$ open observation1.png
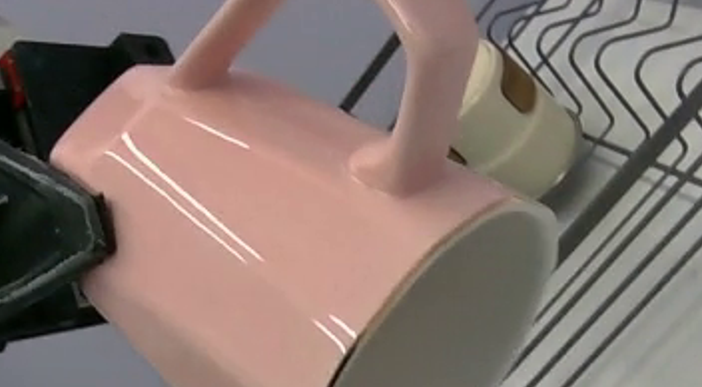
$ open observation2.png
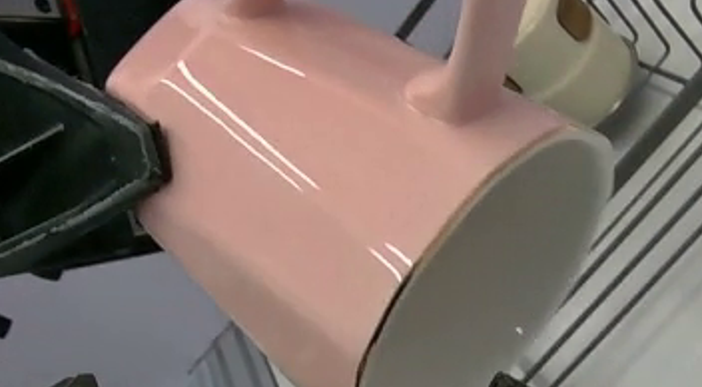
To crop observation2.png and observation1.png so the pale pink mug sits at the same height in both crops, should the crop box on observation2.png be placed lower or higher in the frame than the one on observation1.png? Higher.
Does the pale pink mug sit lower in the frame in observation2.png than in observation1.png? No.
